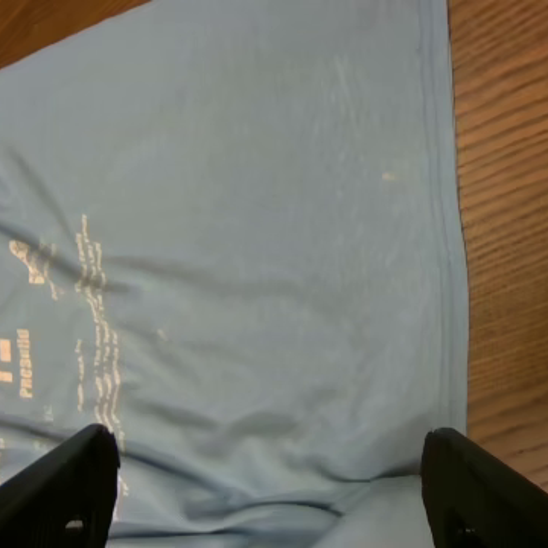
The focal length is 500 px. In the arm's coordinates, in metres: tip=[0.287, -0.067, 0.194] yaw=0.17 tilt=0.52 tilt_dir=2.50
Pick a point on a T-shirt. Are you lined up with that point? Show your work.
T-shirt: at (128, 242)
Spot straight below the gripper: (399, 313)
Error right in the picture ~ -0.190 m
Error up in the picture ~ 0.040 m
Picture right, in the arm's axes = (cos(yaw), sin(yaw)) = (cos(0.17), sin(0.17)) = (0.986, 0.169)
Picture up, in the arm's axes = (-sin(yaw), cos(yaw)) = (-0.169, 0.986)
Move = error right * picture right + error up * picture up = -0.190 * (0.986, 0.169) + 0.040 * (-0.169, 0.986) = (-0.194, 0.007) m
Target = tip + move = (0.287, -0.067) + (-0.194, 0.007) = (0.093, -0.060) m
Length of the move = sqrt((-0.194)**2 + 0.007**2) = 0.194 m
Lined up (within 0.02 m)? 0.194 >= 0.02, so no
